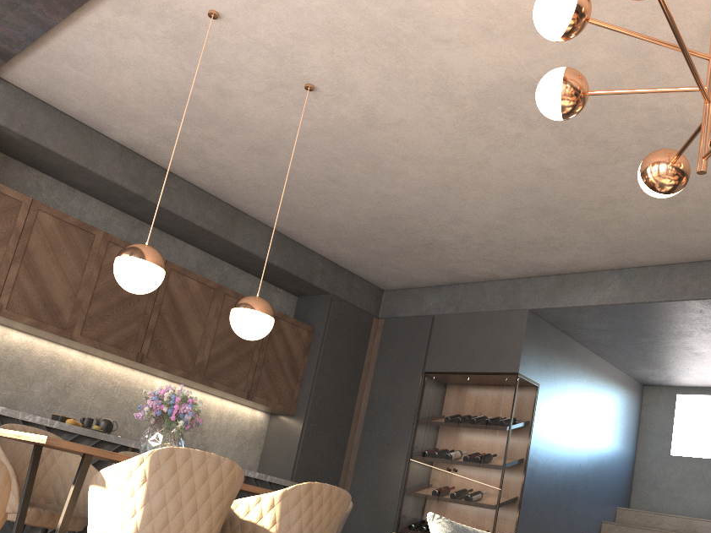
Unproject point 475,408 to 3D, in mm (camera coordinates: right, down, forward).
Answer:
(1034, 1221, 6364)

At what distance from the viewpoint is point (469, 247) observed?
20.3 feet

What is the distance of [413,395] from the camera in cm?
684

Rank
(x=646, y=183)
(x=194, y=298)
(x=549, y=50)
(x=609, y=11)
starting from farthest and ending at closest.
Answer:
(x=194, y=298) > (x=549, y=50) > (x=609, y=11) > (x=646, y=183)

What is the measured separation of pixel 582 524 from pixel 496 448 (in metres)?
1.48

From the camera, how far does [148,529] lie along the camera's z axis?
2569mm

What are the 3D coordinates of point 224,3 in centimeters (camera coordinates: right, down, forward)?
(-66, -132, 390)

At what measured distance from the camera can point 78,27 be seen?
4.36m

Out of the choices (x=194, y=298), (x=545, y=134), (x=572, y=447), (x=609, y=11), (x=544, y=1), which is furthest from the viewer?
(x=572, y=447)

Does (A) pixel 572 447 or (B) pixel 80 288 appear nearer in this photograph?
(B) pixel 80 288

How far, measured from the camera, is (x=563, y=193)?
5011 millimetres

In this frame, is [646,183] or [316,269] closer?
[646,183]

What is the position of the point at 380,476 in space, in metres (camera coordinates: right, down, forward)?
(0.23, 1.94, 6.73)

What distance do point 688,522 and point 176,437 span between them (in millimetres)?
5426

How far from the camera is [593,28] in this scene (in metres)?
3.53

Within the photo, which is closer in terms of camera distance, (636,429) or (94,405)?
(94,405)

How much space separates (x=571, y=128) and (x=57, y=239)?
141 inches

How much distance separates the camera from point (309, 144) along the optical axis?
16.7 feet

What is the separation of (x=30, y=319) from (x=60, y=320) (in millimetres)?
216

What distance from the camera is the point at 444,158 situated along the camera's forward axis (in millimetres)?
4904

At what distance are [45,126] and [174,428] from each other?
2.85 m

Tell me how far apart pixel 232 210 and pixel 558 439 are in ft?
11.5

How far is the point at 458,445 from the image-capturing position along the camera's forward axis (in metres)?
6.33
